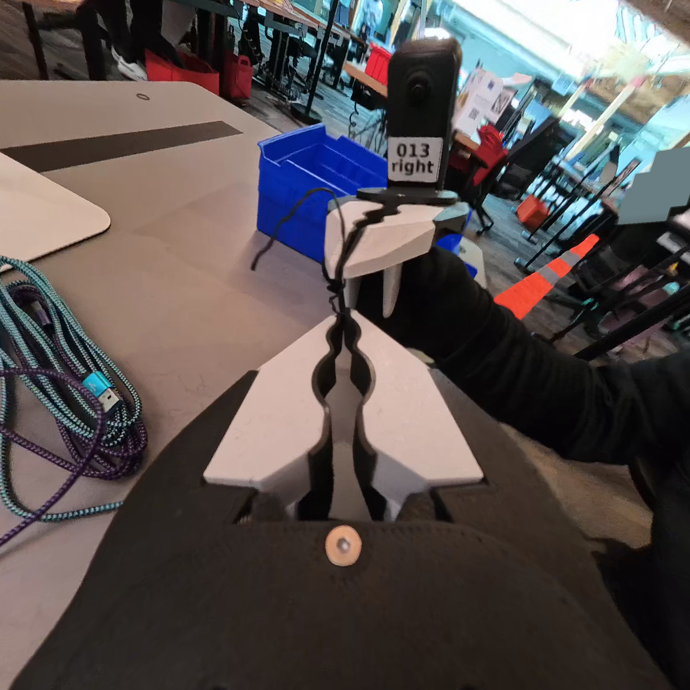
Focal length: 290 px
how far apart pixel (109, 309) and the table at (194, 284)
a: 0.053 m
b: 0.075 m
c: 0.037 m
b
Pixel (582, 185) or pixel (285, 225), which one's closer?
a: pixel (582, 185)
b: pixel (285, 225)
b
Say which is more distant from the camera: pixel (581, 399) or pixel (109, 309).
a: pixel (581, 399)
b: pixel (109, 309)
a
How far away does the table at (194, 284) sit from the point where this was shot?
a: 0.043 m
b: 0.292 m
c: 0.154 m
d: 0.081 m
b
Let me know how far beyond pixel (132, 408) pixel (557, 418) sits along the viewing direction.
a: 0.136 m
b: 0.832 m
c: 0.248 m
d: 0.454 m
a
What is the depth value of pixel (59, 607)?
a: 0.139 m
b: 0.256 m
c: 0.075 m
a
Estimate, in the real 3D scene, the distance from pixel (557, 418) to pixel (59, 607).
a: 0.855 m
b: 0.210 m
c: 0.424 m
c
